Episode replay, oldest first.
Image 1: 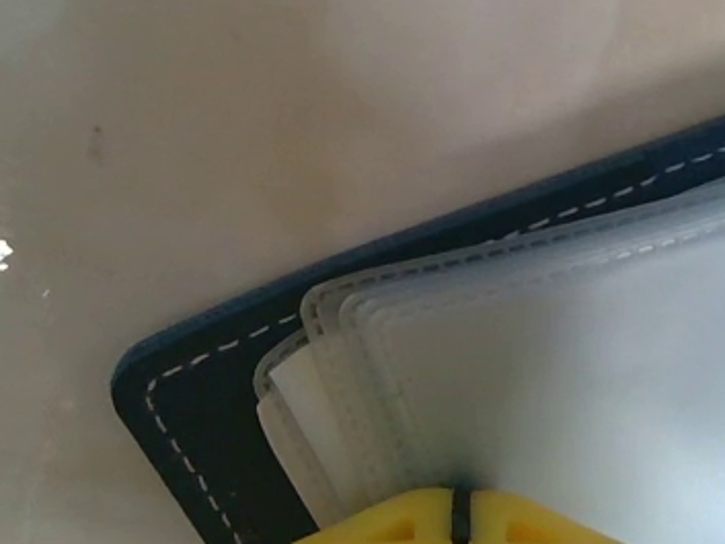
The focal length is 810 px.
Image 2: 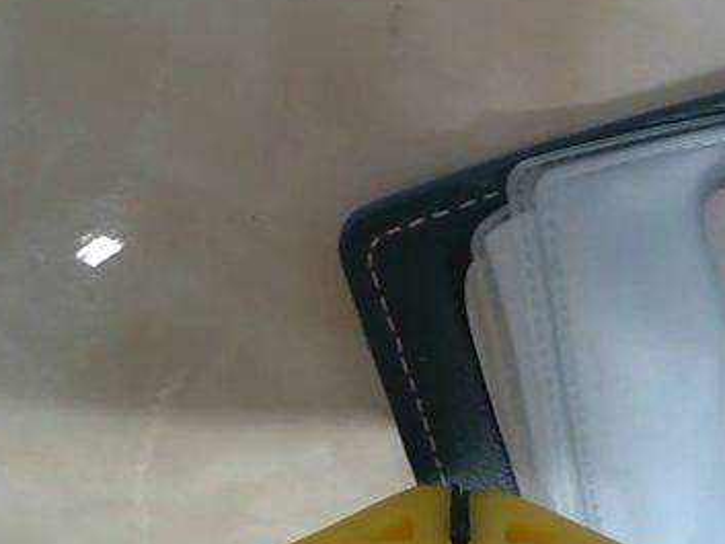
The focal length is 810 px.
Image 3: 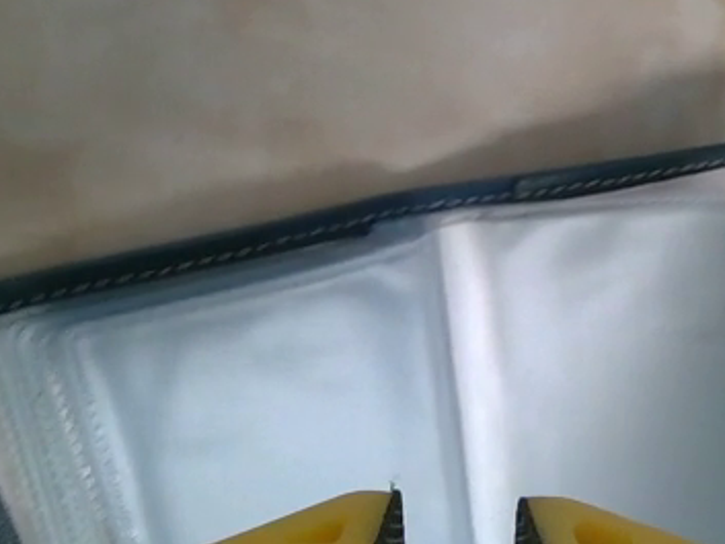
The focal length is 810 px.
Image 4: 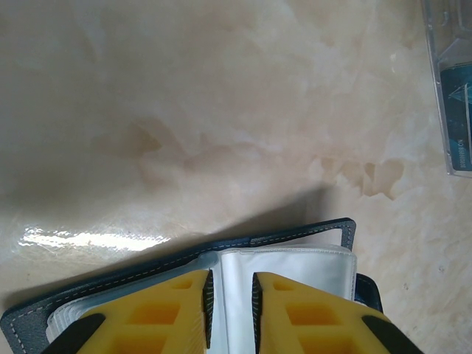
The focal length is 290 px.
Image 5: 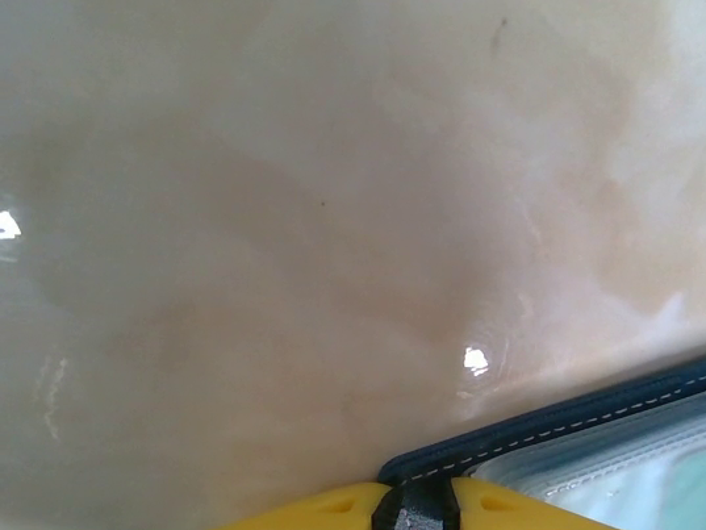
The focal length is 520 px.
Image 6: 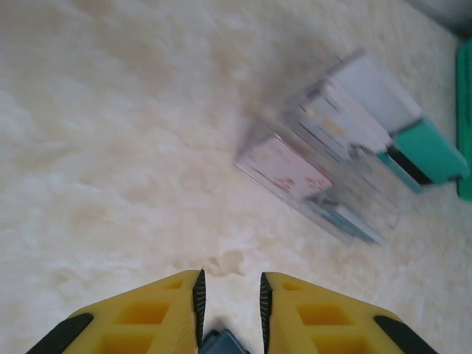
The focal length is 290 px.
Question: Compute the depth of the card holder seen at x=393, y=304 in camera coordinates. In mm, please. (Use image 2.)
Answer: 100 millimetres

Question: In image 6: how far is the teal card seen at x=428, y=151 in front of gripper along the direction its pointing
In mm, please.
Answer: 200 millimetres

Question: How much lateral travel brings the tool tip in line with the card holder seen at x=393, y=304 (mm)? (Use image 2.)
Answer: Left: 9 millimetres

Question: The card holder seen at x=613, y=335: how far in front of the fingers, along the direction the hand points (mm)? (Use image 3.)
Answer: 53 millimetres

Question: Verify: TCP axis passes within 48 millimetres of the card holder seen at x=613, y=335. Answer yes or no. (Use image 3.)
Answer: Yes

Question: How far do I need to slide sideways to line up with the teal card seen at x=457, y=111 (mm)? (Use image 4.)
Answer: Right: 142 millimetres

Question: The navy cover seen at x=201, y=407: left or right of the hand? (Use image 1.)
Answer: Left

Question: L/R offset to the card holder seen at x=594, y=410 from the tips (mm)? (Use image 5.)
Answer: Right: 32 millimetres

